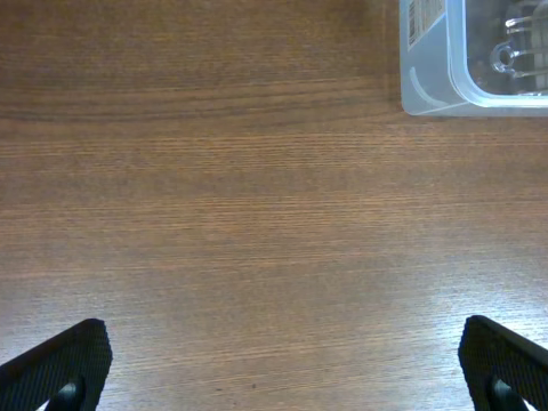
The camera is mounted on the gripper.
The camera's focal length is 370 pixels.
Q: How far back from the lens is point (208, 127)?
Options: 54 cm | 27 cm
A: 27 cm
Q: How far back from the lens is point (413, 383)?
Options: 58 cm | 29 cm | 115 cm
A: 29 cm
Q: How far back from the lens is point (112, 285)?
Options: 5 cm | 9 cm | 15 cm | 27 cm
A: 27 cm
